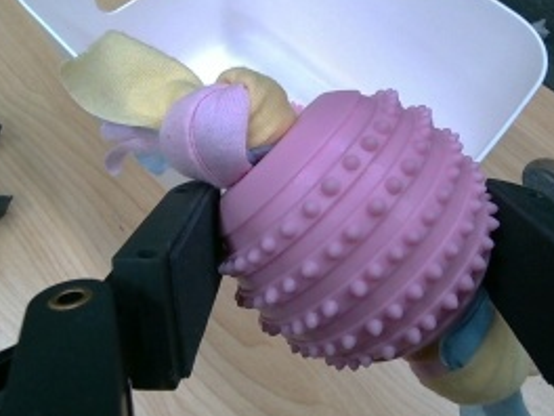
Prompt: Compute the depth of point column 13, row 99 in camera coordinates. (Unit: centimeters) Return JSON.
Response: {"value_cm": 40.0}

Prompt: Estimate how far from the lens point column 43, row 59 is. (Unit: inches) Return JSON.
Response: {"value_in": 16.4}

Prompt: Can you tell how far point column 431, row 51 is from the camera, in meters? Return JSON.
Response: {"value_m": 0.292}

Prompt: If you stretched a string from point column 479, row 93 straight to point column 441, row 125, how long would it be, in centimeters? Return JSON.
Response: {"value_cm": 4.5}

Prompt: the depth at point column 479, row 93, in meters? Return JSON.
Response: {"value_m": 0.278}

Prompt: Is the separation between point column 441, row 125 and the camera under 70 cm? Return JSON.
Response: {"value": true}

